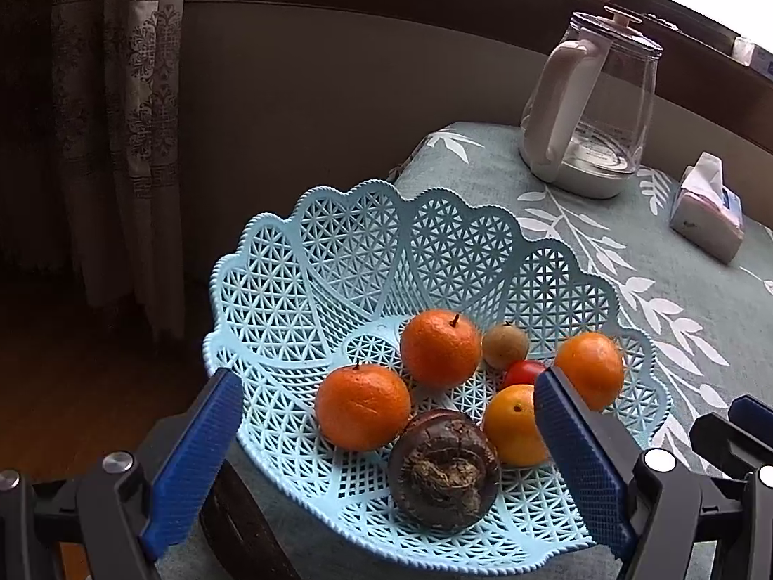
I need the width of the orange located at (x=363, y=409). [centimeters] 3.8 cm
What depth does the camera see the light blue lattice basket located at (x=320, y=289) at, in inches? 9.2 in
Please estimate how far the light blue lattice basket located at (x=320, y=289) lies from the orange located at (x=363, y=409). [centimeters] 8.8 cm
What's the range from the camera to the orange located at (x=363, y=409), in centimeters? 16.0 cm
